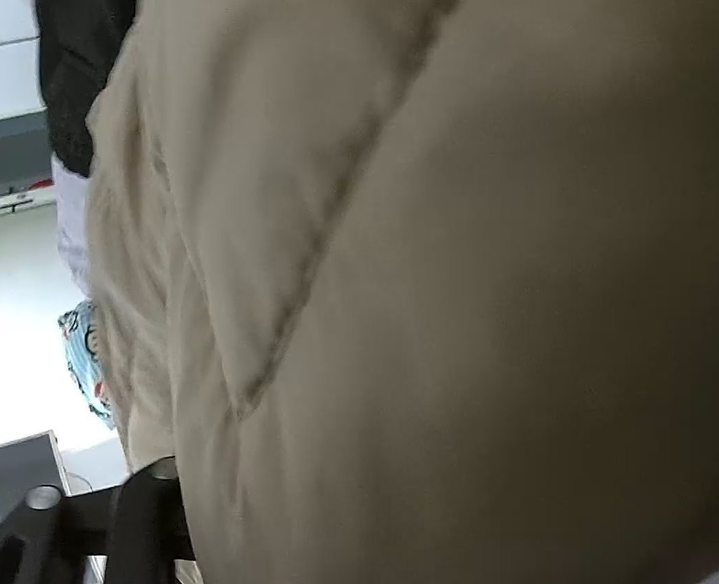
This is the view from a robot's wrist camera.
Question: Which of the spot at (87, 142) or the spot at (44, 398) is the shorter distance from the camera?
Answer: the spot at (87, 142)

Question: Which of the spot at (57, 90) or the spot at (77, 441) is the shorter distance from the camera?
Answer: the spot at (57, 90)

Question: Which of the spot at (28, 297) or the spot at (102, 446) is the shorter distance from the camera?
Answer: the spot at (102, 446)

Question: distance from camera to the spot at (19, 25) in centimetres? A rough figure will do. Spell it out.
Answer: one hundred eight centimetres

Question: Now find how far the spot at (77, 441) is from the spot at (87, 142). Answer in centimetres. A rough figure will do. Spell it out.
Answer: one hundred sixty-five centimetres

